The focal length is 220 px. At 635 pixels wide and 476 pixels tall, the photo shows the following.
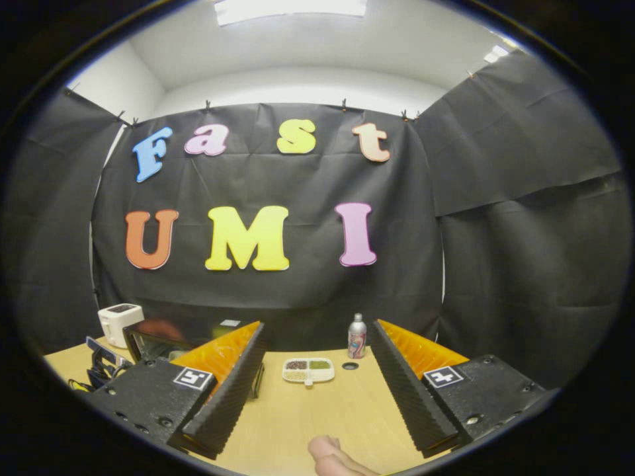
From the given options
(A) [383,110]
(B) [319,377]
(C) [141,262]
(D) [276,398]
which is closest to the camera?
(D) [276,398]

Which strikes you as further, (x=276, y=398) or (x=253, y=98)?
(x=253, y=98)

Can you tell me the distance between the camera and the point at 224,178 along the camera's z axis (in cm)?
86.6

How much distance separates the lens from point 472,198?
28.12 inches

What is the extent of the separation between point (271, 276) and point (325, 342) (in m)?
0.413

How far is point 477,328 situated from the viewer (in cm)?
62.3

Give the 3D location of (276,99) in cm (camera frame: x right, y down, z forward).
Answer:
(-23.2, -91.8, 98.1)

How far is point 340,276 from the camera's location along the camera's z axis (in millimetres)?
878

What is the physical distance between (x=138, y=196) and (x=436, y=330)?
1705mm

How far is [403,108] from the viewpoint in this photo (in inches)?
44.29

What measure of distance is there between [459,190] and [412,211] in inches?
10.51

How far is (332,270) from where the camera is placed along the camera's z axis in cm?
87.4

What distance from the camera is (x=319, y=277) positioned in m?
0.862

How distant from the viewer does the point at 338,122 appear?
0.998 m

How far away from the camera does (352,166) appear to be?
94.3 cm

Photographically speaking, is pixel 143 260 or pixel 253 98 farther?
pixel 253 98

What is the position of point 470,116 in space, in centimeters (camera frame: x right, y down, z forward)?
(68.8, -62.4, 61.1)

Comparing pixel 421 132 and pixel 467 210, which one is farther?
pixel 421 132

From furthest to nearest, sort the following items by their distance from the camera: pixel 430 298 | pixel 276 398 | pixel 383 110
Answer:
pixel 383 110, pixel 430 298, pixel 276 398

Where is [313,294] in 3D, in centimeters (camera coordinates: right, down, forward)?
(-1.7, 26.2, 84.9)

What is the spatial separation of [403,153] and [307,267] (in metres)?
0.824

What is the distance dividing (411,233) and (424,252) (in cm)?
12.1

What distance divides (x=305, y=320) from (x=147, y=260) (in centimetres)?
78.7
